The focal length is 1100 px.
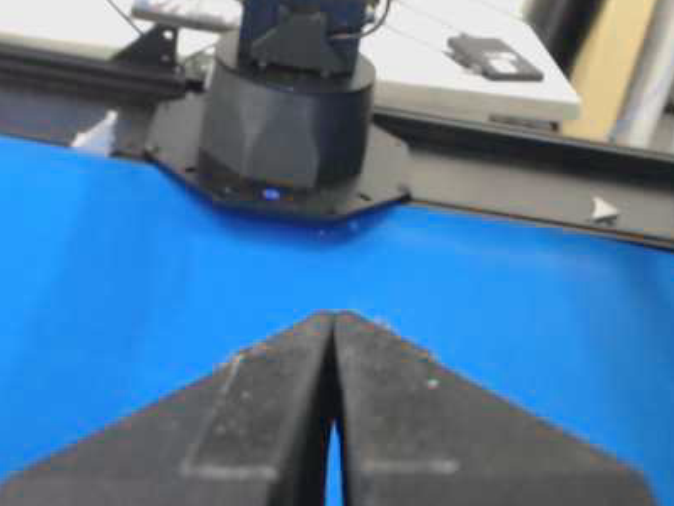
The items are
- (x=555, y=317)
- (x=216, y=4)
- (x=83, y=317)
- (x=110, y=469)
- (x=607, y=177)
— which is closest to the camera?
(x=110, y=469)

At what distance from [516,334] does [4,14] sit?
64.1 centimetres

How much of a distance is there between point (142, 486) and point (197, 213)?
2.183ft

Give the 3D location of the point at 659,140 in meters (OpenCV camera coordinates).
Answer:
(0.743, -0.258, 2.529)

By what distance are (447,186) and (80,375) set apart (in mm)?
360

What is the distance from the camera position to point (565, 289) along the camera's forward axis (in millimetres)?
748

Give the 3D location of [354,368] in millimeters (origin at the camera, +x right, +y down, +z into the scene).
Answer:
(2, 13, 124)

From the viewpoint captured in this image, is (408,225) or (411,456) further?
(408,225)

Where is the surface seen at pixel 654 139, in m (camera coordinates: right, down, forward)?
(0.733, -0.262, 2.535)

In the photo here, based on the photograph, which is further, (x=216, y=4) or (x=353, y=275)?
(x=216, y=4)

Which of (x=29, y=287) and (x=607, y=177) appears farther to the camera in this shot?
(x=607, y=177)

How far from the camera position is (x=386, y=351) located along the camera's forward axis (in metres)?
0.132

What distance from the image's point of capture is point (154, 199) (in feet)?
2.452

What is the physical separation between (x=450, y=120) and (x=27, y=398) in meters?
0.489

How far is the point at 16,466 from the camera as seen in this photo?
0.514m

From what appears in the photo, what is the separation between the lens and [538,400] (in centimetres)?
63.9

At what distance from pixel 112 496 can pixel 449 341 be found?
596 mm

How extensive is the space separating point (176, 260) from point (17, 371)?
149 millimetres

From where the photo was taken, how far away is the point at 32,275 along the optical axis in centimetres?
64.8

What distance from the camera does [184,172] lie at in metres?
0.757

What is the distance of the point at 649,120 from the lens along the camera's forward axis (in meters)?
2.479

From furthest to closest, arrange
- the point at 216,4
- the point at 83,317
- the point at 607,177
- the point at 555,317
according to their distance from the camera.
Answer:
the point at 216,4
the point at 607,177
the point at 555,317
the point at 83,317

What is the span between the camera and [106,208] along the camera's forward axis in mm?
728
